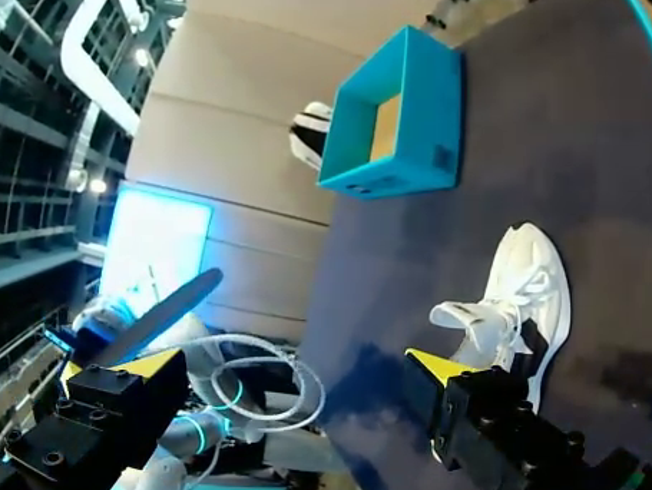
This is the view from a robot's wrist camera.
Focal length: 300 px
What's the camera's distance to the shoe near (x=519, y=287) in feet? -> 0.9ft.
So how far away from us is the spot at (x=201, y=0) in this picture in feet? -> 5.1ft.
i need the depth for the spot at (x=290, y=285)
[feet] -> 7.1ft.
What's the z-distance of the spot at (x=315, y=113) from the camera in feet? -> 5.7ft.
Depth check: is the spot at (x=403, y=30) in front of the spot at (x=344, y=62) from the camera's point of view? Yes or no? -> Yes.
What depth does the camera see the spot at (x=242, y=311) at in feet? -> 6.8ft.
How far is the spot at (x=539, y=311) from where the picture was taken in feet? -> 0.9ft.
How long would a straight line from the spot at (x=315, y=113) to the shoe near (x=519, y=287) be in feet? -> 5.6ft.
